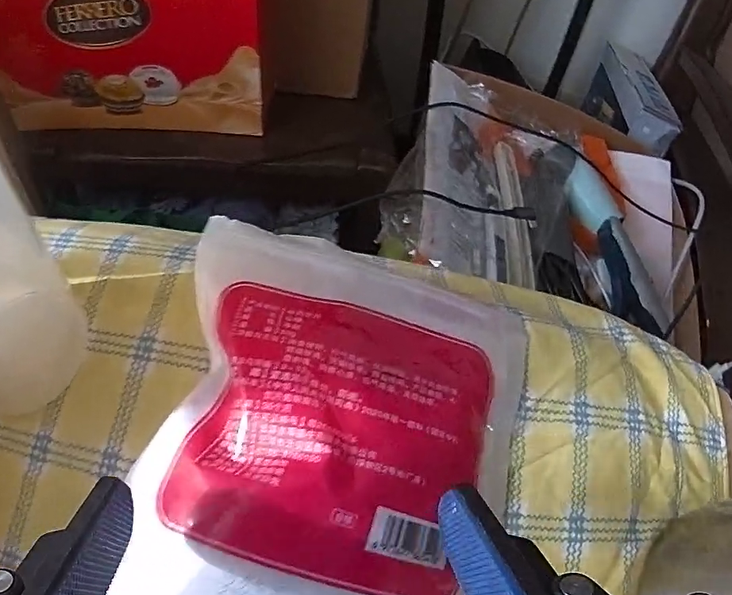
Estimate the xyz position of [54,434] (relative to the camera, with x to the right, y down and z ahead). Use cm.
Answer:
(-11.4, 4.9, 14.8)

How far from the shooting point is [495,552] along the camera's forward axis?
82 millimetres

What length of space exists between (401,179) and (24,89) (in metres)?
0.44

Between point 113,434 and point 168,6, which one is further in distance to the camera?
point 168,6

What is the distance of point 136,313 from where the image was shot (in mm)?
180

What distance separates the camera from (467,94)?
20.15 inches

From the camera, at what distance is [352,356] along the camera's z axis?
15.6 cm

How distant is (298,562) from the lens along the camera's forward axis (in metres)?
0.12

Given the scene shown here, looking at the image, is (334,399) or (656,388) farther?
(656,388)

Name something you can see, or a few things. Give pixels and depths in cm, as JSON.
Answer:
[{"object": "yellow checked cloth", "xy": [600, 399], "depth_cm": 19.0}]

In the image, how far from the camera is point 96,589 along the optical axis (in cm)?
7.2

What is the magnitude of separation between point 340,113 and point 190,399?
471 millimetres

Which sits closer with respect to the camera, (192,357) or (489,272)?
(192,357)

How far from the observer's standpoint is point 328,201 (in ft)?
1.79

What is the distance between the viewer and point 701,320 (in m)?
0.48

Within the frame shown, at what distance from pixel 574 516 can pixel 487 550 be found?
103 millimetres

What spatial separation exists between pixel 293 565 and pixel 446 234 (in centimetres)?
33.0

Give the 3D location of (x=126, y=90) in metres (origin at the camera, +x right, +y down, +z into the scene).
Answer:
(-0.246, -0.232, 0.447)
